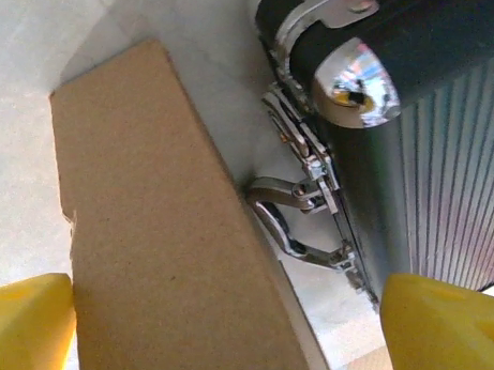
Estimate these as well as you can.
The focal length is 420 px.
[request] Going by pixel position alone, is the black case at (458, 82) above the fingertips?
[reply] yes
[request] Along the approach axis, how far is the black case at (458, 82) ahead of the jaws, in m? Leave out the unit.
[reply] 0.030
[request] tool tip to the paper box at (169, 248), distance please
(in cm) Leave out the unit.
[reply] 1.7
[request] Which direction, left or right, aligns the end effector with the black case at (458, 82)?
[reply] right
